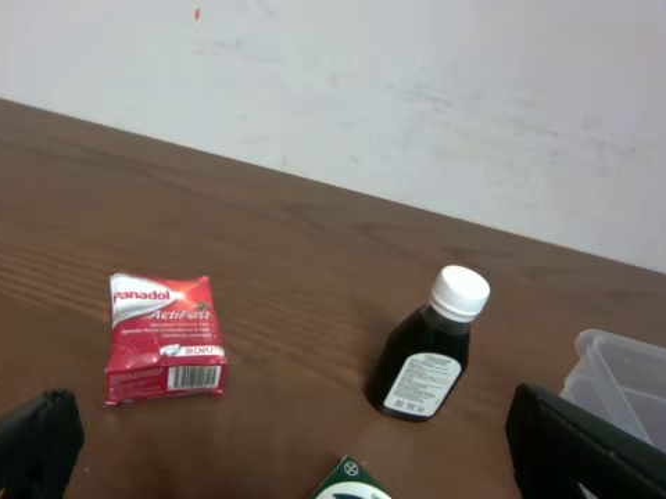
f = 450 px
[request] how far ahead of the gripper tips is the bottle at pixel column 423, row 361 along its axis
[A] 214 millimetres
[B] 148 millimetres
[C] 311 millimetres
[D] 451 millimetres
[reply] [B]
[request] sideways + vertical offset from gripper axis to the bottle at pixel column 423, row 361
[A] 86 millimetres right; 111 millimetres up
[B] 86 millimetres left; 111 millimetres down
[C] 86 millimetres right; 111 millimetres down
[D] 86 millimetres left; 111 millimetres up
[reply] [C]
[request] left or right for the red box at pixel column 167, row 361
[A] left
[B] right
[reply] [A]
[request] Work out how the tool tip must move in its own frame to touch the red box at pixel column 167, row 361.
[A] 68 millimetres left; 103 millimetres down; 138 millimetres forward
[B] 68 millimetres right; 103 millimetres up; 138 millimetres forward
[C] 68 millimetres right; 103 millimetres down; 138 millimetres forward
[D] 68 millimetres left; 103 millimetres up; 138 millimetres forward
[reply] [A]
